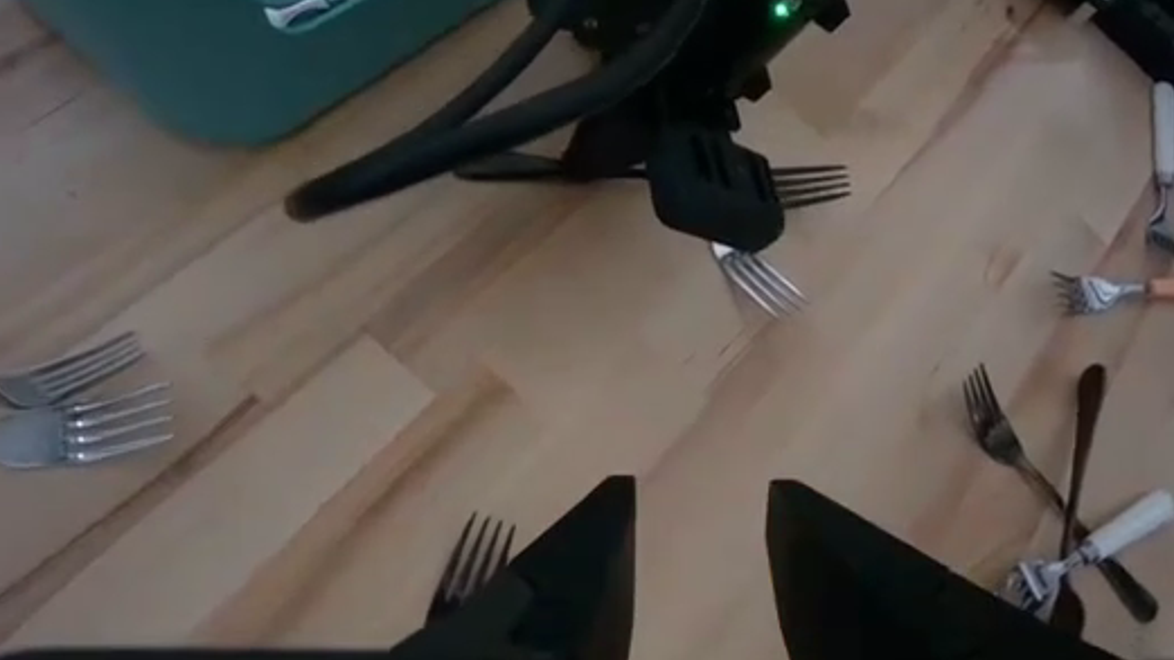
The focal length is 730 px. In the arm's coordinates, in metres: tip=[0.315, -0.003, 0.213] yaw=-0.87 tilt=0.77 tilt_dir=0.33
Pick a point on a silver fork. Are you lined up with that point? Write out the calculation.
Silver fork: pixel (93, 431)
Spot straight below the gripper: (500, 612)
Gap right in the picture ≈ -0.162 m
Gap up in the picture ≈ 0.064 m
Picture right, in the arm's axes = (cos(yaw), sin(yaw)) = (cos(-0.87), sin(-0.87)) = (0.645, -0.764)
Picture up, in the arm's axes = (-sin(yaw), cos(yaw)) = (0.764, 0.645)
Move = gap right × picture right + gap up × picture up = -0.162 × (0.645, -0.764) + 0.064 × (0.764, 0.645) = (-0.056, 0.165) m
Goal = tip + move = (0.315, -0.003) + (-0.056, 0.165) = (0.259, 0.162) m
Distance to move = √((-0.056)² + 0.165²) = 0.174 m
Lined up (within 0.02 m)? 0.174 ≥ 0.02, so no
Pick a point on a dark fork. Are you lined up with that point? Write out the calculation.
Dark fork: pixel (994, 433)
Spot straight below the gripper: (500, 612)
Gap right in the picture ≈ 0.266 m
Gap up in the picture ≈ 0.098 m
Picture right, in the arm's axes = (cos(yaw), sin(yaw)) = (cos(-0.87), sin(-0.87)) = (0.645, -0.764)
Picture up, in the arm's axes = (-sin(yaw), cos(yaw)) = (0.764, 0.645)
Move = gap right × picture right + gap up × picture up = 0.266 × (0.645, -0.764) + 0.098 × (0.764, 0.645) = (0.246, -0.140) m
Goal = tip + move = (0.315, -0.003) + (0.246, -0.140) = (0.561, -0.143) m
Distance to move = √(0.246² + (-0.140)²) = 0.283 m
Lined up (within 0.02 m)? 0.283 ≥ 0.02, so no
